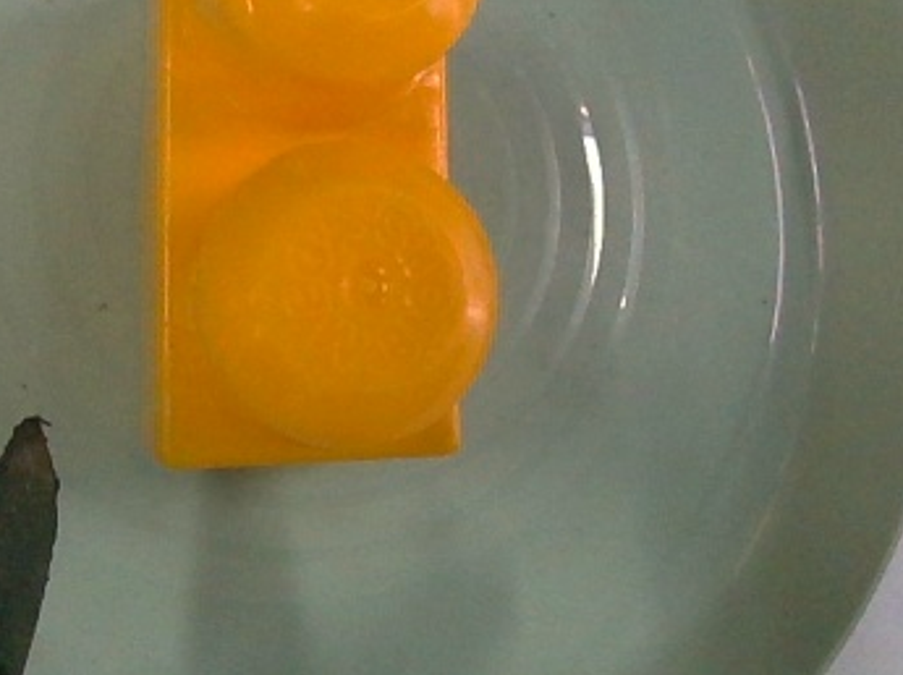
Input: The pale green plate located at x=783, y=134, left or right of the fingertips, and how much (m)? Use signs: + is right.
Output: 0.05
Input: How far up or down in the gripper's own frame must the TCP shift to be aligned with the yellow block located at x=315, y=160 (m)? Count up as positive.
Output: 0.03
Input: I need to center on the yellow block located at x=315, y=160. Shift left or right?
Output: left
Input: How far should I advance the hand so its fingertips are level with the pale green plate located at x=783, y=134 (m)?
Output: 0.07
